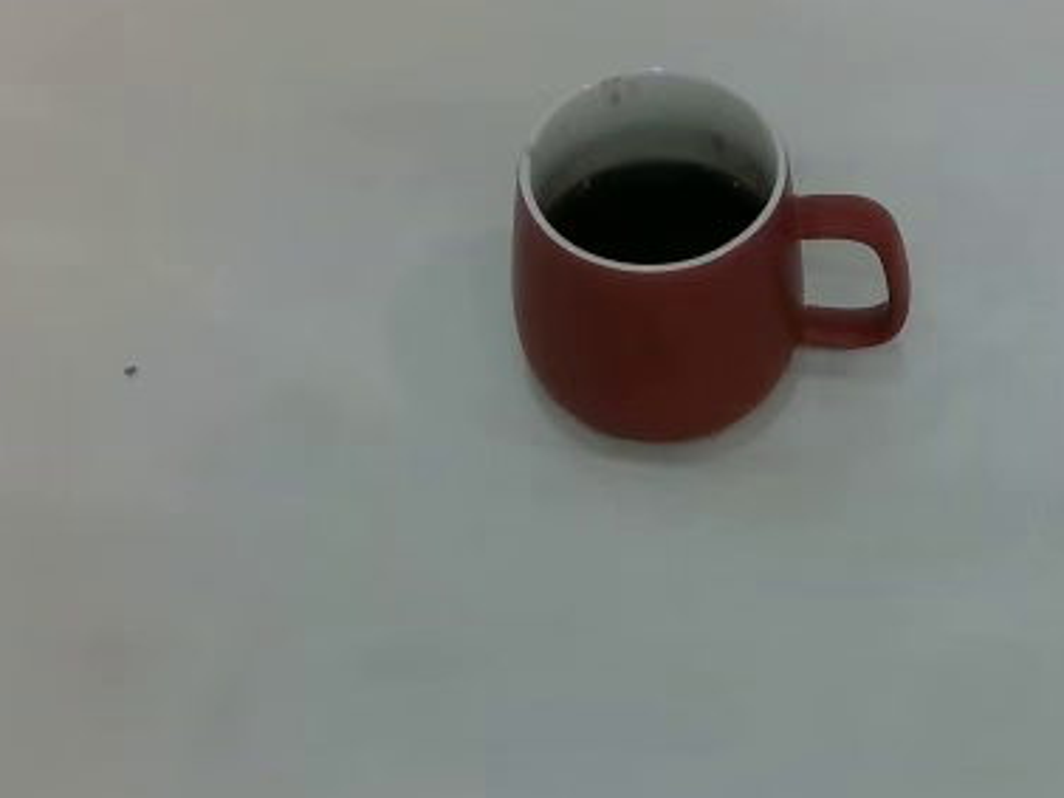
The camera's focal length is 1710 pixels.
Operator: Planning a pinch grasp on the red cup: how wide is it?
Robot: about 10.1 centimetres
